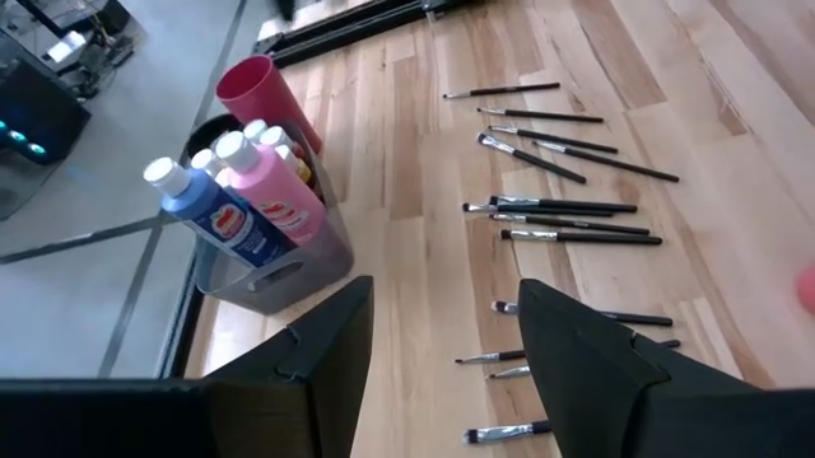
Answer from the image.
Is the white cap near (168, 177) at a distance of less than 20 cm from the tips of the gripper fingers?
Nope

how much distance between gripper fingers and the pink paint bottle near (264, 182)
My estimate: 28.0 cm.

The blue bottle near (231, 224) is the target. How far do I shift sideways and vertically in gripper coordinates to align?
Shift 16.7 cm left and 6.0 cm down.

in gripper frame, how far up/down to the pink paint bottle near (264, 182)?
Shift 2.3 cm down.

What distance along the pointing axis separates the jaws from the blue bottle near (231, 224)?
About 24.3 cm.

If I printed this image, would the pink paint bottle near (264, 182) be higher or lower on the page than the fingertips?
In the image, the pink paint bottle near (264, 182) appears higher than the fingertips.

